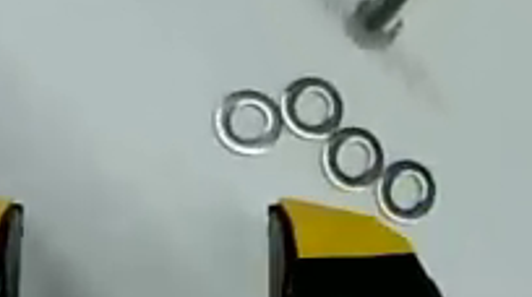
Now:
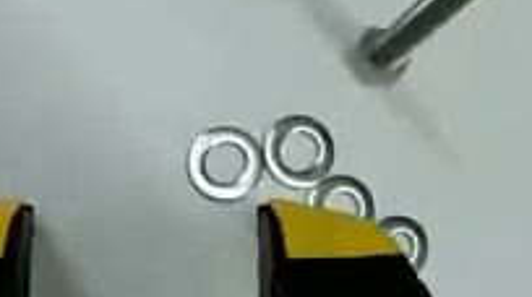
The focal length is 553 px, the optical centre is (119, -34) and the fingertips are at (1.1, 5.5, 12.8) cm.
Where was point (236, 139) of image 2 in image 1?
[256, 101]
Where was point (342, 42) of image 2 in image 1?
[342, 15]
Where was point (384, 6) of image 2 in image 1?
out of view
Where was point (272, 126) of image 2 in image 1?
[286, 88]
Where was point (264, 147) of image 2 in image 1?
[280, 106]
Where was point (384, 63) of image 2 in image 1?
[378, 27]
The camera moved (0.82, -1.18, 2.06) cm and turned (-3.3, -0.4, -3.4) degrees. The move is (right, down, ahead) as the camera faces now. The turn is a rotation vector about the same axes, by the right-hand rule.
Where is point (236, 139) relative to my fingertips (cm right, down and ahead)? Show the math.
Same point in image 1: (256, 101)
Lens distortion: small
Without the rotation = (256, 101) rotated by (3.3, 0.4, 3.4) degrees = (251, 76)
Disparity in y = 76 - 139 = -63 px
Pixels from centre = 76 - (-34) = 110 px
Depth = (focal length * move down - pixels from centre * move ahead) / disparity = (553 * (-1.18) - 110 * 2.06) / (-63) = (-652.54 - 226.6) / (-63) = -879.14 / (-63) = 14.0 cm
Right of the camera: about 3.1 cm
Down from the camera: about 4.6 cm
Offset = (right, down, depth) - fingertips = (3.1, 4.6, 14.0) - (1.1, 5.5, 12.8) = (2.0, -0.9, 1.2) cm
Is that point where the fingertips would close? maybe
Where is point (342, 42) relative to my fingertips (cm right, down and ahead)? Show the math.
Same point in image 1: (342, 15)
Lens distortion: significant, but it mostly cancels in the depth
Without the rotation = (342, 15) rotated by (3.3, 0.4, 3.4) degrees = (343, -4)
Disparity in y = -4 - 42 = -46 px
Pixels from centre = -4 - (-34) = 30 px
Depth = (focal length * move down - pixels from centre * move ahead) / disparity = (553 * (-1.18) - 30 * 2.06) / (-46) = (-652.54 - 61.8) / (-46) = -714.34 / (-46) = 15.5 cm
Right of the camera: about 6.7 cm
Down from the camera: about 2.3 cm
Offset = (right, down, depth) - fingertips = (6.7, 2.3, 15.5) - (1.1, 5.5, 12.8) = (5.6, -3.2, 2.7) cm
Is that point where the fingertips would close? no
